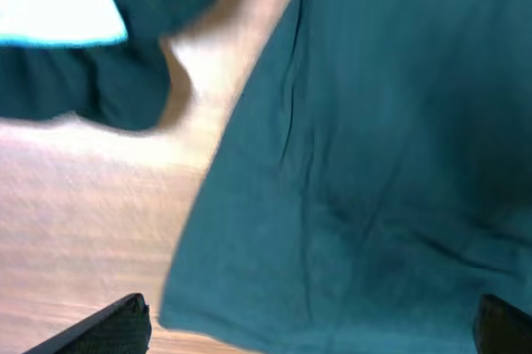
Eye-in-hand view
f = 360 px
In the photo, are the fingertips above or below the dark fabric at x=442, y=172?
Below.

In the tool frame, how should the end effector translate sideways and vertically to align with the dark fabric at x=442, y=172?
Right by 9.7 cm, down by 4.0 cm.

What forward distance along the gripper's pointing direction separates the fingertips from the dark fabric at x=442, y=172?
17.9 cm.

